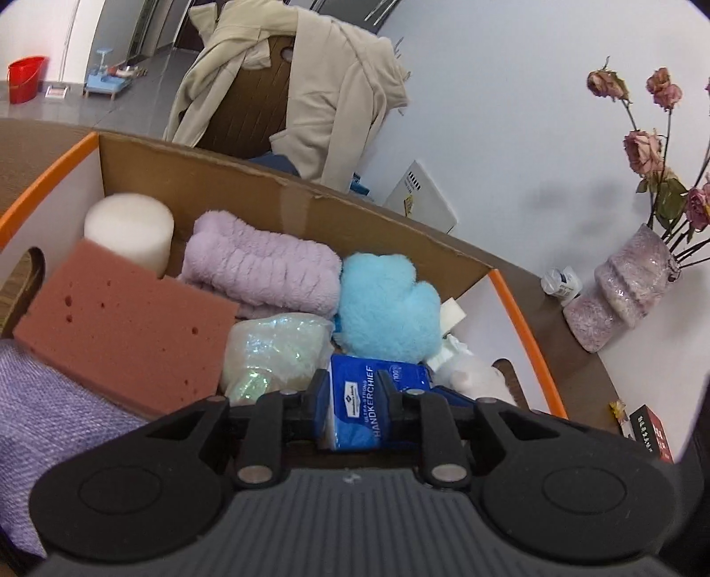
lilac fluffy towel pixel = (262, 266)
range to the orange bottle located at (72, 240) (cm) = not visible
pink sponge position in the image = (129, 329)
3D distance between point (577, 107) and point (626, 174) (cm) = 26
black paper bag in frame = nope
